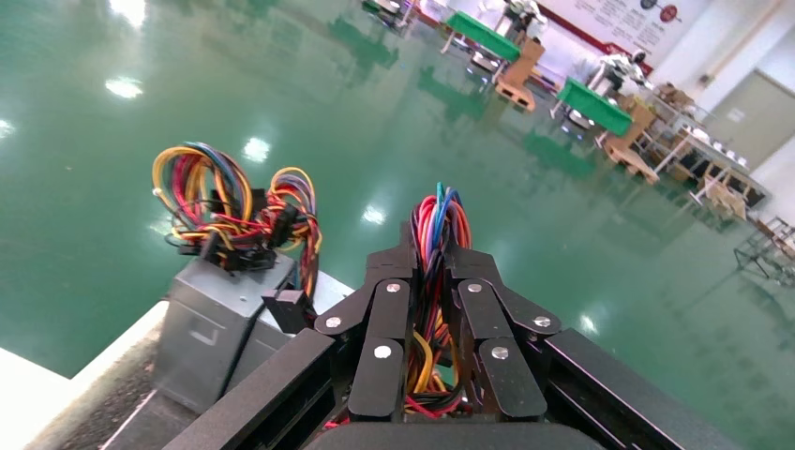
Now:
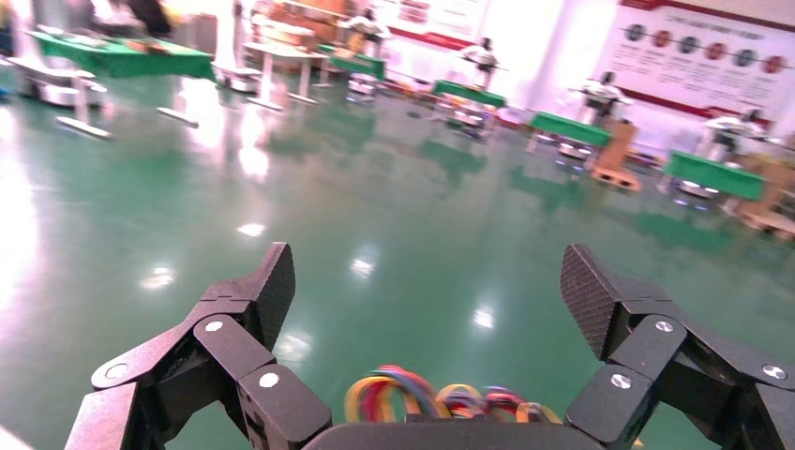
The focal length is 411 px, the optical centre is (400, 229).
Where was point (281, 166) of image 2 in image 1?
[162, 10]
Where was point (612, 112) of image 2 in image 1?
[527, 27]
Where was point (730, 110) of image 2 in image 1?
[625, 50]
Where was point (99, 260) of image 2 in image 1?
out of view
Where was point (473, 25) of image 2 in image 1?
out of view
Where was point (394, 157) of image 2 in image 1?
[300, 32]
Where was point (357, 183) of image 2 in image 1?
[255, 52]
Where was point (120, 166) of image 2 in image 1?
out of view
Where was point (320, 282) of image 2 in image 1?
hidden
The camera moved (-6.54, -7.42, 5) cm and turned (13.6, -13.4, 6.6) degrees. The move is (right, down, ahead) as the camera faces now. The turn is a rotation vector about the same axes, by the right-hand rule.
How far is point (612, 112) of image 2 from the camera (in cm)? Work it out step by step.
Same point in image 1: (527, 27)
Lens distortion: small
With the camera's turn undone = (527, 27) rotated by (-13.6, 13.4, -6.6) degrees = (605, 106)
Disparity in x = 605 - 612 = -7 px, too small to triangulate
Depth ≈ 487.8 cm
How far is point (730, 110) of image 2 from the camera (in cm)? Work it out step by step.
Same point in image 1: (625, 50)
Lens distortion: small
With the camera's turn undone = (625, 50) rotated by (-13.6, 13.4, -6.6) degrees = (723, 107)
Disparity in x = 723 - 730 = -7 px, too small to triangulate
Depth ≈ 522.5 cm
